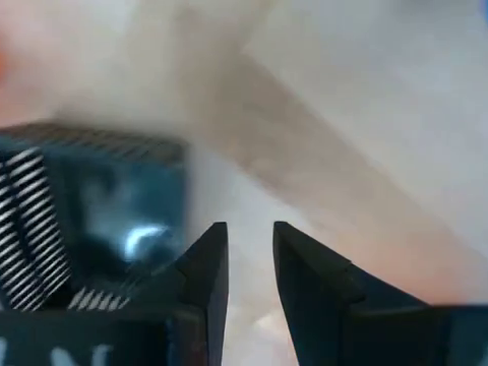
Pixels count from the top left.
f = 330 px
- How far forward is the black basket near (72, 191), measured from the fingertips along where the gripper points? (Unit: mm) Answer in a sentence.
- For the fingertips to be even with the black basket near (72, 191), the arm must advance 88 millimetres.
- Where does the black basket near (72, 191) sit laterally compared with the fingertips? (Unit: mm) Answer in a sentence.
- Laterally, the black basket near (72, 191) lies away from the gripper tips by 102 millimetres to the left.
